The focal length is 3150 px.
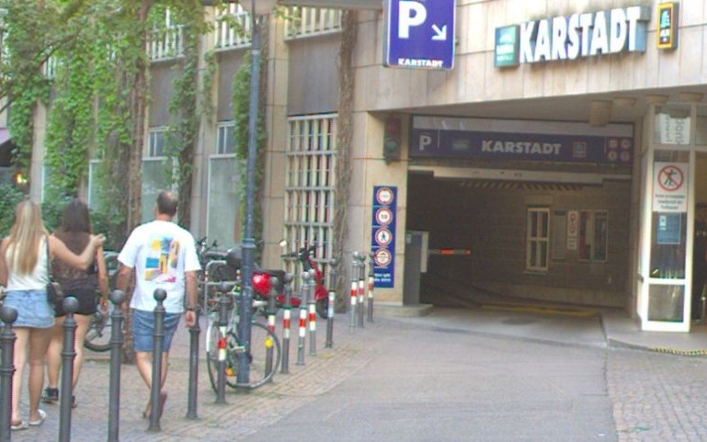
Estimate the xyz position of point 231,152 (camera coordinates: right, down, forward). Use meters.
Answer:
(-2.31, -1.31, 60.13)

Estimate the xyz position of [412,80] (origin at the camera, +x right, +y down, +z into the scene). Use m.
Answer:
(0.92, -2.19, 49.49)

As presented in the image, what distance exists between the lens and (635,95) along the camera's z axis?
42.3 meters

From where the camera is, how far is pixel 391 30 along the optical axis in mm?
50571

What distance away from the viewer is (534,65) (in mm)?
43941

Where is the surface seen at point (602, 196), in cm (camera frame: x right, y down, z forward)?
(437, -43, 5515)

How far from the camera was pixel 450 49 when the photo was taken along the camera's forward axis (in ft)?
150

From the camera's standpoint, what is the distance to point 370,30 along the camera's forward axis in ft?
167

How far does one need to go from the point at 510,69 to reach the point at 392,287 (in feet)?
11.6

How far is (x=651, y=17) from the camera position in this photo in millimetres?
39520

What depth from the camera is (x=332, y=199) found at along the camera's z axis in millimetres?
54601

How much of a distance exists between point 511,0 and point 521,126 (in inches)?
215

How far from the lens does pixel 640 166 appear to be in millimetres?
50409

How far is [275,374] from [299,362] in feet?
6.05

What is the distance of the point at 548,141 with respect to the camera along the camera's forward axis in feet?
165

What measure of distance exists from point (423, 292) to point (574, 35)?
915 centimetres
